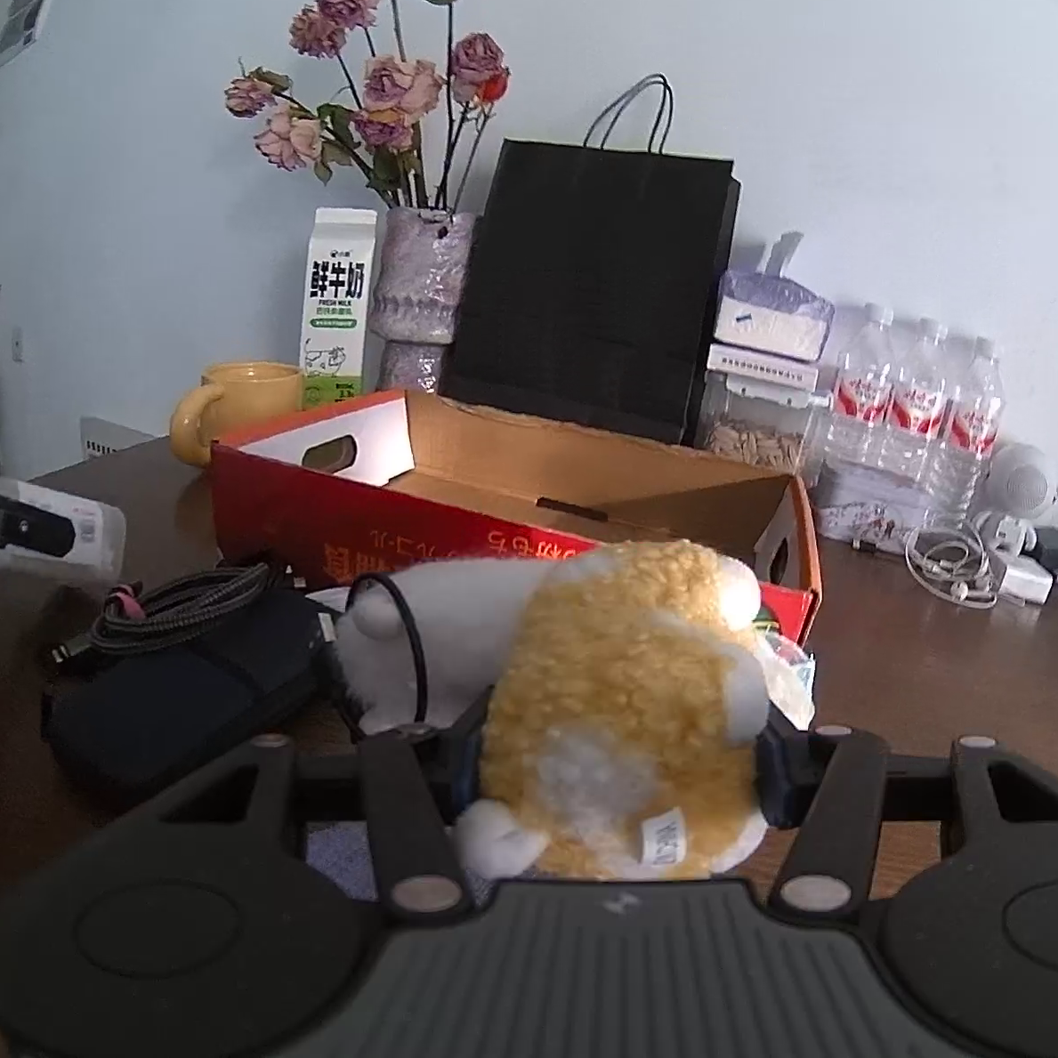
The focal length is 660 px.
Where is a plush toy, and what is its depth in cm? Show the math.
Position in the image: (625, 722)
Endpoints: (488, 709), (767, 711)
Span in pixels = √((767 − 488)² + (711 − 709)²) = 279 px
Real span ≈ 4.7 cm
Distance = focal length × real span / span in pixels = 660 × 4.7 / 279 = 11.1 cm
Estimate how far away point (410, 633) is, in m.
0.150
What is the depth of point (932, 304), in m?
0.624
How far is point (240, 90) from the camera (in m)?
0.533
